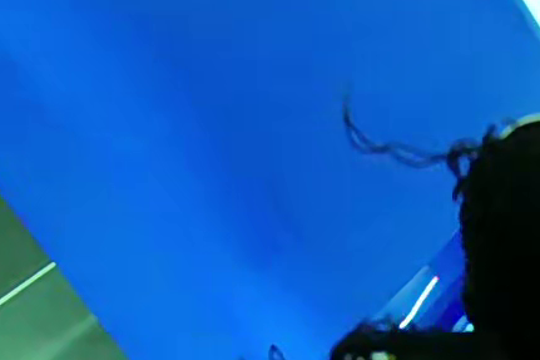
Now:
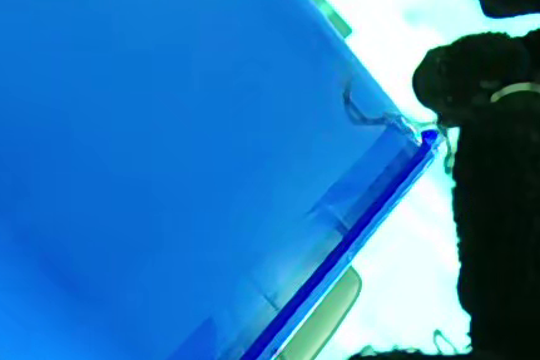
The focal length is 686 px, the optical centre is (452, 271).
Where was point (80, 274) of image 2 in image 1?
[310, 224]
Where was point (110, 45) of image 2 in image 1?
[345, 11]
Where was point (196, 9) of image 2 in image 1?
out of view
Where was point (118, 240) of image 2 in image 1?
[342, 196]
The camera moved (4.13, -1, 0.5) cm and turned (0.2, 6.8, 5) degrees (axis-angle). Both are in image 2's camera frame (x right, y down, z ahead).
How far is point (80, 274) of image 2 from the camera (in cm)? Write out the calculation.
Match in image 1: (310, 224)
Lens distortion: small
Without the rotation = (310, 224) rotated by (-0.2, -6.8, -5) degrees = (219, 241)
Parallax in x = 219 − 80 = 139 px
Pixels from centre = 219 − 452 = -233 px
Depth = (focal length × move right − pixels from centre × move ahead) / parallax = (686 × 4.13 − (-233) × 0.5) / 139 = (2833.18 − (-116.5)) / 139 = 2949.68 / 139 = 21.2 cm
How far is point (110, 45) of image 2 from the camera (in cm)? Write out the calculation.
Match in image 1: (345, 11)
Lens distortion: small
Without the rotation = (345, 11) rotated by (-0.2, -6.8, -5) degrees = (237, 21)
Parallax in x = 237 − 110 = 127 px
Pixels from centre = 237 − 452 = -215 px
Depth = (focal length × move right − pixels from centre × move ahead) / parallax = (686 × 4.13 − (-215) × 0.5) / 127 = (2833.18 − (-107.5)) / 127 = 2940.68 / 127 = 23.2 cm
